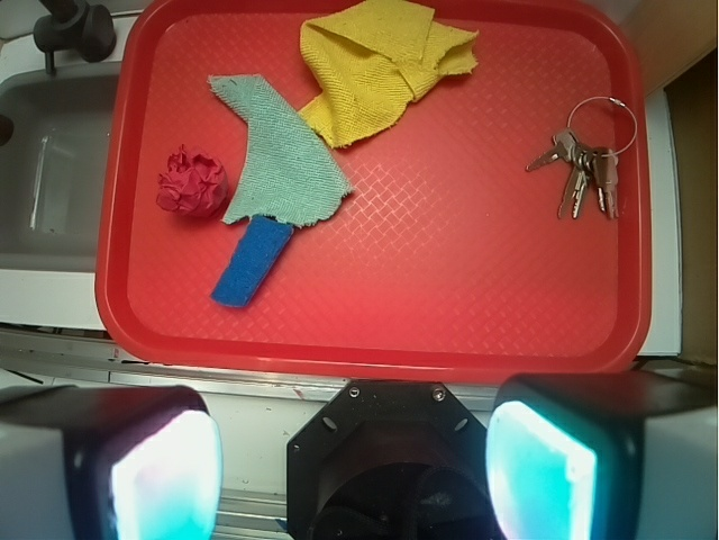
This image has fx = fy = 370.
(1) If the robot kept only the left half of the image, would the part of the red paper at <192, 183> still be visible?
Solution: Yes
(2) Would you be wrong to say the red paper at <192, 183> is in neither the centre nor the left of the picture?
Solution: Yes
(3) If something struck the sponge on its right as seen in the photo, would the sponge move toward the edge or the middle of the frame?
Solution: The edge
